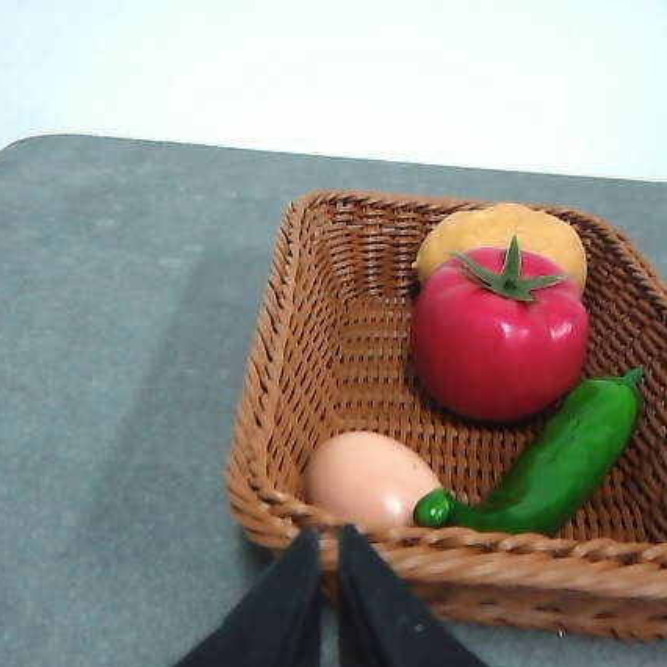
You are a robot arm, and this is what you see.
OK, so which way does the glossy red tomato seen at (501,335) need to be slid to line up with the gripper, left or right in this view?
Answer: left
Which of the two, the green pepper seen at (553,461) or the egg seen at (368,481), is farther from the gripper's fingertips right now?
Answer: green pepper
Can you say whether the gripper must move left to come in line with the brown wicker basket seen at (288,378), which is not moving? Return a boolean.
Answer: True
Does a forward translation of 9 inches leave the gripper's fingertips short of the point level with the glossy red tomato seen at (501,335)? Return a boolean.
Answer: False
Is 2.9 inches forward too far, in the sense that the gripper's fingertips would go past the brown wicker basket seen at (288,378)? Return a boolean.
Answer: False
